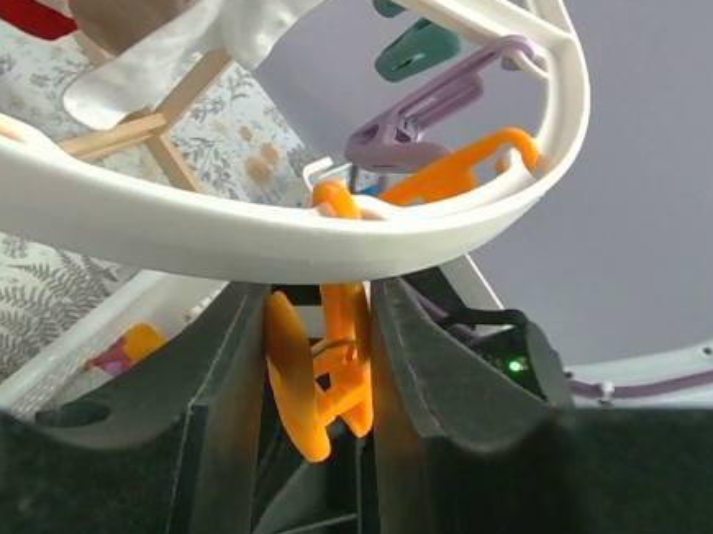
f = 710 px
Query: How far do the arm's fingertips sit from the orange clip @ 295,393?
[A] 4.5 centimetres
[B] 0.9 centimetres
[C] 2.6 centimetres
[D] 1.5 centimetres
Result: C
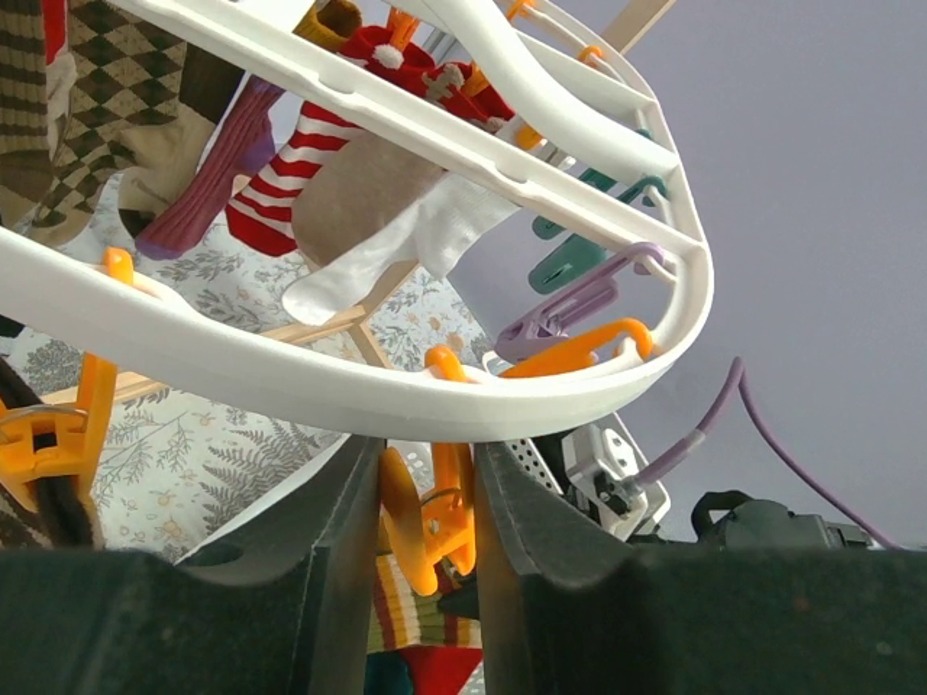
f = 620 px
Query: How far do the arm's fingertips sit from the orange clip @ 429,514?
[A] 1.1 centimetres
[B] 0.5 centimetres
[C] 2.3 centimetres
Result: C
